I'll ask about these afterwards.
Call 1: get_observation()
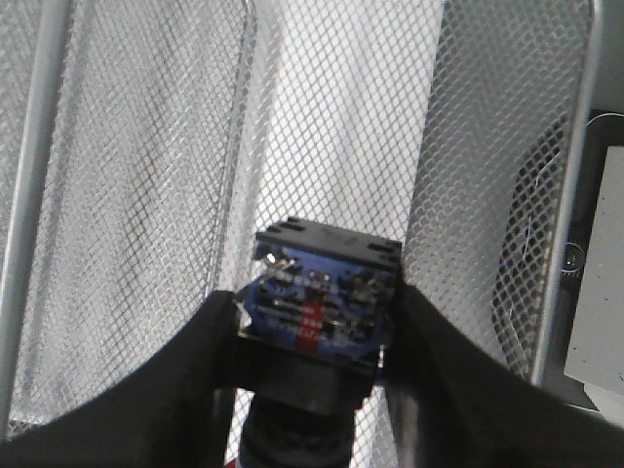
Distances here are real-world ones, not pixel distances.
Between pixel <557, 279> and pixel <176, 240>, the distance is 20 cm.
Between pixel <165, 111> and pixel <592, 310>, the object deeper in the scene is pixel <592, 310>.
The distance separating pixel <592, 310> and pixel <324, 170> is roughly 74 cm.
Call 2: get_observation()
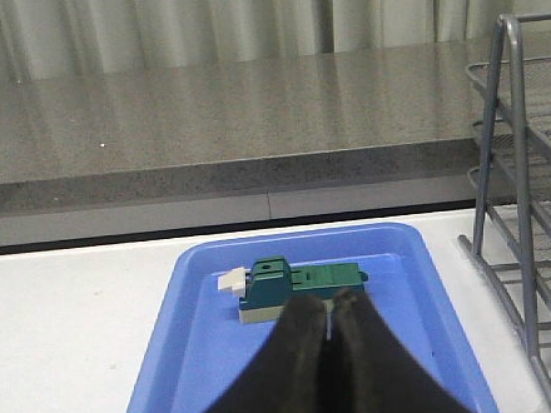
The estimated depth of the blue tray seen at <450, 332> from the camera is 49 cm.
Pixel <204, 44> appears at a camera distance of 130 cm.
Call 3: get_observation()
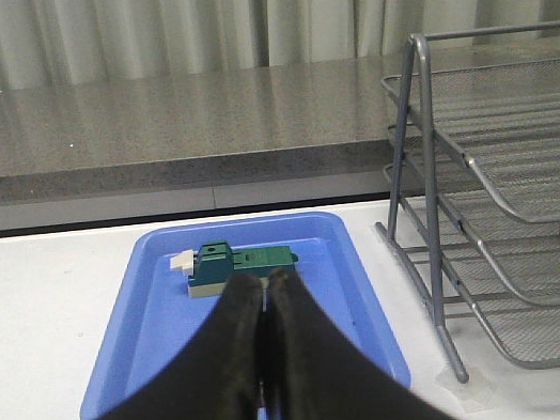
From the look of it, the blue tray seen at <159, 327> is 54 cm from the camera.
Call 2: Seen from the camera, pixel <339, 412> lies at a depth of 9 cm.
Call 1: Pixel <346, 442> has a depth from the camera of 11 cm.
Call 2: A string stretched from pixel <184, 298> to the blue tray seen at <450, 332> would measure 26 cm.
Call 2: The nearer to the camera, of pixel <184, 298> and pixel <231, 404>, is pixel <231, 404>.
